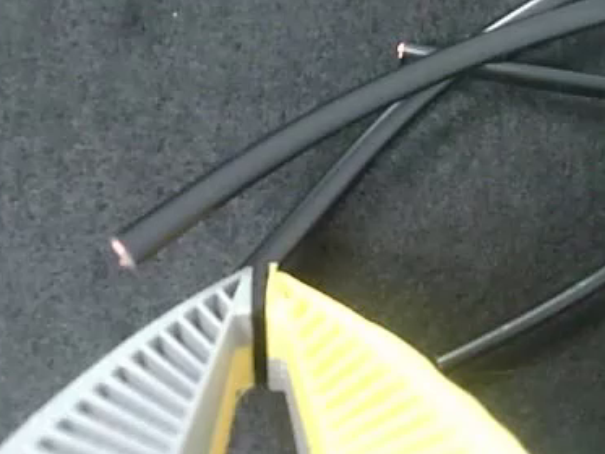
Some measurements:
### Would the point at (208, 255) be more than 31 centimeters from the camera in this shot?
no

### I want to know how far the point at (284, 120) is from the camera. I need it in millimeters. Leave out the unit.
139

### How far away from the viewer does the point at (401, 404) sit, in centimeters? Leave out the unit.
9.0

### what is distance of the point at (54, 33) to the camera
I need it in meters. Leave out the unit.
0.141

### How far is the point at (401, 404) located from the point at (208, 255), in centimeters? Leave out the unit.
6.0

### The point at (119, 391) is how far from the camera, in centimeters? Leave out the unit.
9.3

